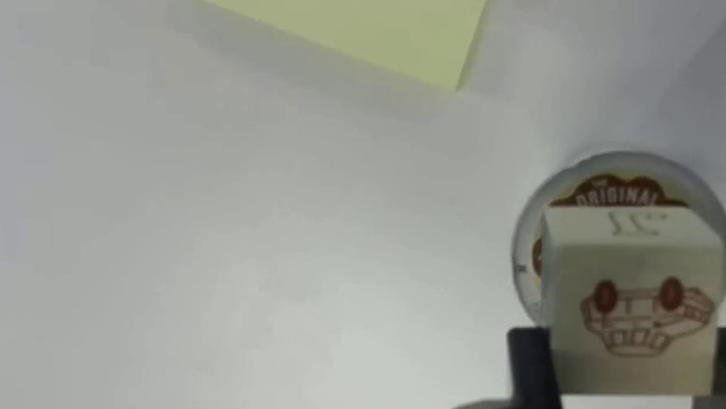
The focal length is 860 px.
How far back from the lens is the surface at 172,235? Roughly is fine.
The camera sees the surface at 172,235 at a depth of 10 inches.
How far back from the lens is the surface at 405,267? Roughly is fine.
The camera sees the surface at 405,267 at a depth of 10 inches.
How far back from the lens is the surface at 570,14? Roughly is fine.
The camera sees the surface at 570,14 at a depth of 9 inches.
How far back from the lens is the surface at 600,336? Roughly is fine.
The camera sees the surface at 600,336 at a depth of 6 inches.
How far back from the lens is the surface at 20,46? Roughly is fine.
The camera sees the surface at 20,46 at a depth of 10 inches.
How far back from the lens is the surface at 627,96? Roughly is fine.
The camera sees the surface at 627,96 at a depth of 9 inches.
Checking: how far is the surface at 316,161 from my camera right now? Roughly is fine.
Seen from the camera, the surface at 316,161 lies at a depth of 10 inches.
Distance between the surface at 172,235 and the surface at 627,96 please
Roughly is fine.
A straight line from the surface at 172,235 to the surface at 627,96 would be 5 inches long.
